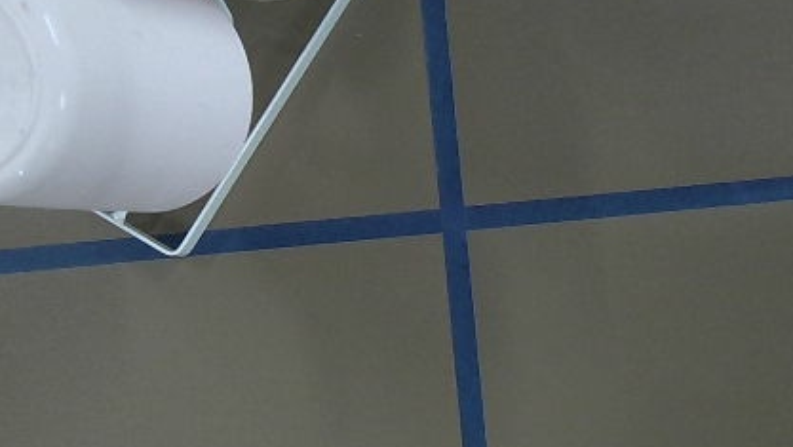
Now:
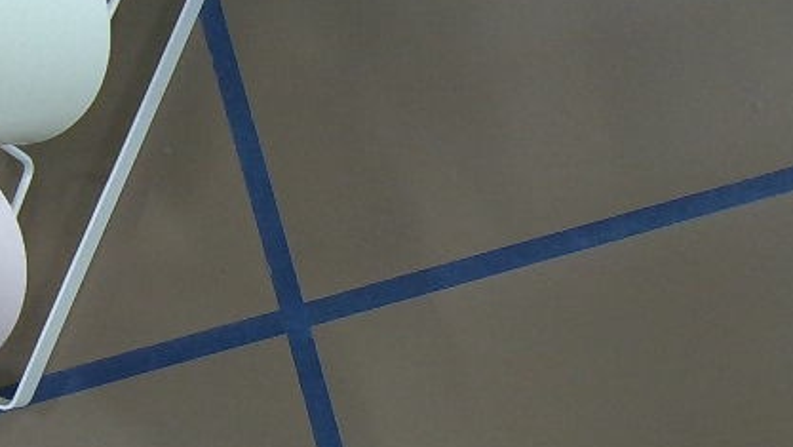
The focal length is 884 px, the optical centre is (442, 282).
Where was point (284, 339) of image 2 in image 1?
[439, 238]
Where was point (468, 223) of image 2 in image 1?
[636, 158]
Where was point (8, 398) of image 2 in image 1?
[172, 245]
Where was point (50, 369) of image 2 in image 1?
[213, 226]
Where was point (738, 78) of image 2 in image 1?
out of view
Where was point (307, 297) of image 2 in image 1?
[468, 201]
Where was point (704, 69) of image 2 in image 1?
out of view
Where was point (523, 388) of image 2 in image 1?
[659, 327]
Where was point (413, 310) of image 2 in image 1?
[567, 233]
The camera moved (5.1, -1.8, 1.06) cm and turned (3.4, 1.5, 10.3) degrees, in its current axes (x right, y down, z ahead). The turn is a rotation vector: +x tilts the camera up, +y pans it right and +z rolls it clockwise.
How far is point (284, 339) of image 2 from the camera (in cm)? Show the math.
In image 1: (439, 238)
Lens distortion: small
Corrected for the turn = (439, 238) rotated by (-3.4, -1.5, -10.3) degrees = (413, 294)
Parallax in x = 413 - 284 = 129 px
Pixels from centre = 413 - 442 = -29 px
Depth = (focal length * move right - pixels from centre * move ahead) / parallax = (884 * 5.1 - (-29) * 1.06) / 129 = (4508.4 - (-30.74)) / 129 = 4539.14 / 129 = 35.2 cm
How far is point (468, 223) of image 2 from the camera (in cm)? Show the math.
In image 1: (636, 158)
Lens distortion: small
Corrected for the turn = (636, 158) rotated by (-3.4, -1.5, -10.3) degrees = (590, 181)
Parallax in x = 590 - 468 = 122 px
Pixels from centre = 590 - 442 = 148 px
Depth = (focal length * move right - pixels from centre * move ahead) / parallax = (884 * 5.1 - 148 * 1.06) / 122 = (4508.4 - 156.88) / 122 = 4351.52 / 122 = 35.7 cm
